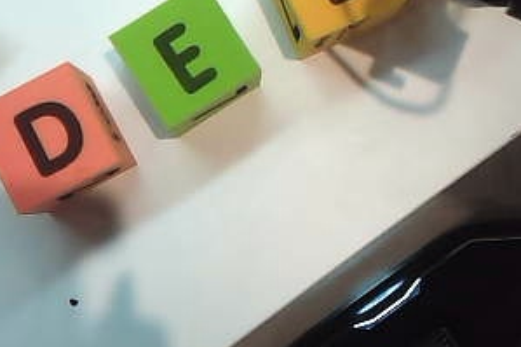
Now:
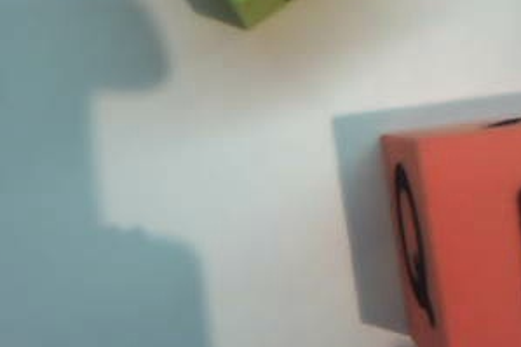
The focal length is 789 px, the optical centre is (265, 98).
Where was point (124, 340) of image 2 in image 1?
out of view
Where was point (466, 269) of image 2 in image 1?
[1, 157]
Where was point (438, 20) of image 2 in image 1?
[10, 60]
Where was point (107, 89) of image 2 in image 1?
out of view
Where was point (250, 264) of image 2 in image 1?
out of view
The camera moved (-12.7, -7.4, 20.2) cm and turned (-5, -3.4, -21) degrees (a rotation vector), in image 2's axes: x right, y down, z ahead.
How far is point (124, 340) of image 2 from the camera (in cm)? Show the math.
Match in image 1: out of view, so can't triangulate
Depth by eye: about 19.6 cm
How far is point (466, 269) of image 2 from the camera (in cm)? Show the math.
Match in image 1: (1, 157)
Lens distortion: small
Corrected for the turn = (1, 157) rotated by (5, 3.4, 21) degrees = (59, 1)
Disparity in x = 59 - 466 = -407 px
Pixels from centre = 59 - 265 = -206 px
Depth = (focal length * move right - pixels from centre * move ahead) / disparity = (789 * (-12.7) - (-206) * 20.2) / (-407) = (-10020.3 - (-4161.2)) / (-407) = -5859.1 / (-407) = 14.4 cm
